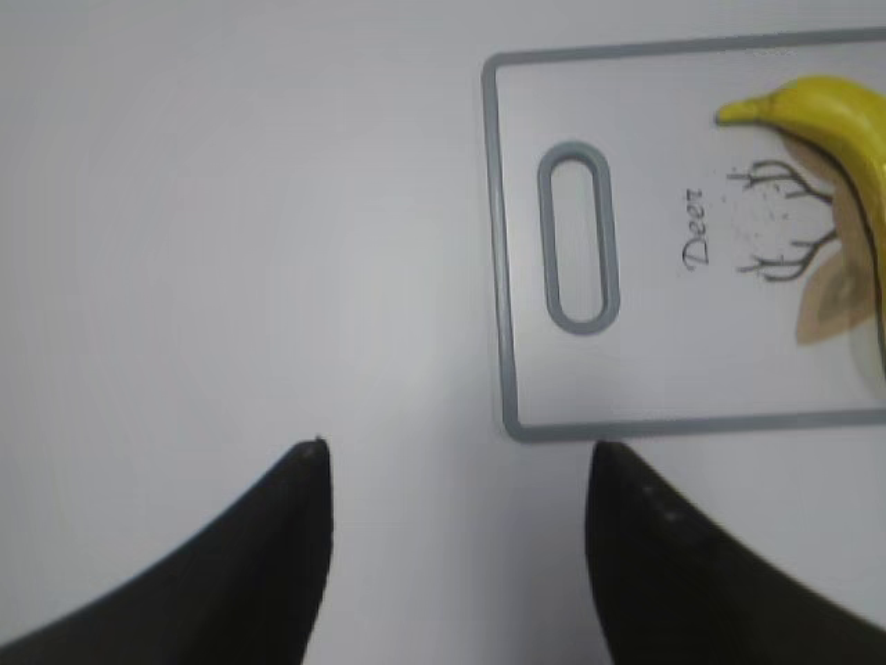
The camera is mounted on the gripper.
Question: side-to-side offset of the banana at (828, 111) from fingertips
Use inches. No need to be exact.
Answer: 8 inches to the right.

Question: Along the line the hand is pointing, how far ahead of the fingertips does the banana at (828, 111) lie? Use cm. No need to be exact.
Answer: 27 centimetres.

